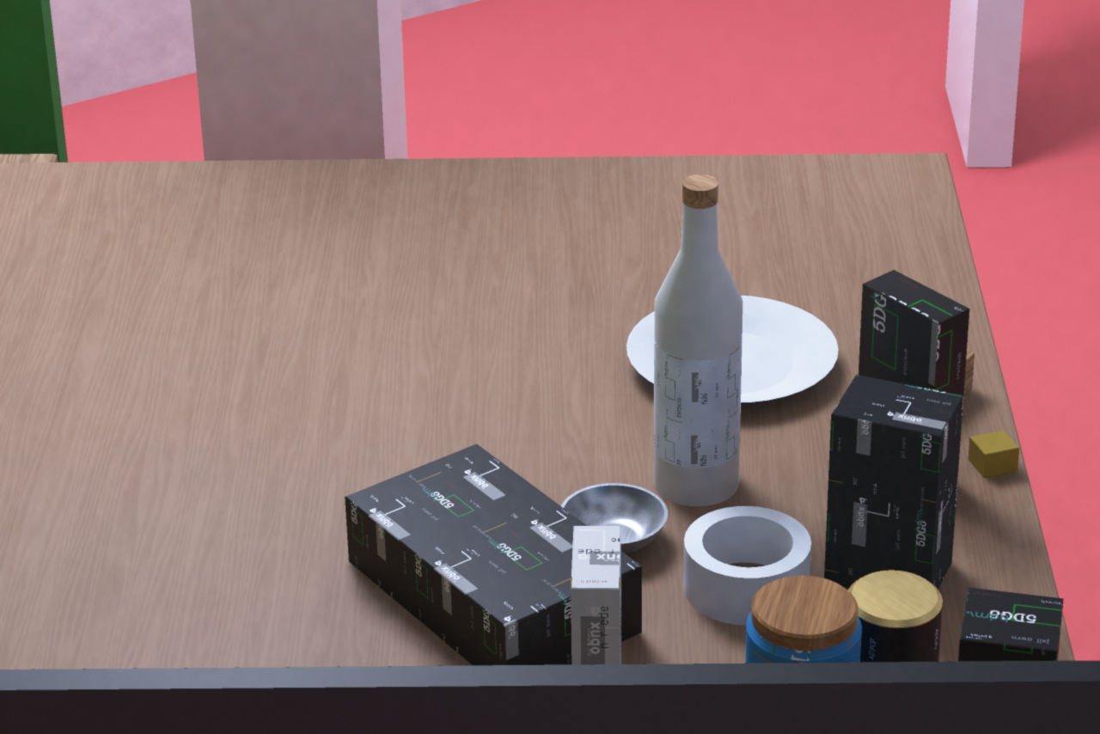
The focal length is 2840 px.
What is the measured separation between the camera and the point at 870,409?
2318 millimetres

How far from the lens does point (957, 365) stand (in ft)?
8.056

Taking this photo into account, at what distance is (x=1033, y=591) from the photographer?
2384 mm

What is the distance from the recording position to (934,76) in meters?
4.877

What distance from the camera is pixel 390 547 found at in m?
2.361

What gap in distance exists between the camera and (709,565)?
2340mm

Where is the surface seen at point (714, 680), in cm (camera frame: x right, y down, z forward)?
(9.7, 18.5, 167.3)

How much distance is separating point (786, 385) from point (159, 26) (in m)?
2.450

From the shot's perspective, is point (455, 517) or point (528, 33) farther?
point (528, 33)

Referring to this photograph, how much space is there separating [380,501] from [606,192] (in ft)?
2.371

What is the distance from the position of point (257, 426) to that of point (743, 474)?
454 mm

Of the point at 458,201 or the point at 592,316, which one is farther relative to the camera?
the point at 458,201

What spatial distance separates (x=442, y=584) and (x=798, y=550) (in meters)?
0.300

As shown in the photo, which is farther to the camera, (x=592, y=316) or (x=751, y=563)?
(x=592, y=316)

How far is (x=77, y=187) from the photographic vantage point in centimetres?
304.5

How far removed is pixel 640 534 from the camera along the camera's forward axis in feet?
8.068

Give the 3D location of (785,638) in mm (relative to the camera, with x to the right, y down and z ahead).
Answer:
(175, 201, 2104)
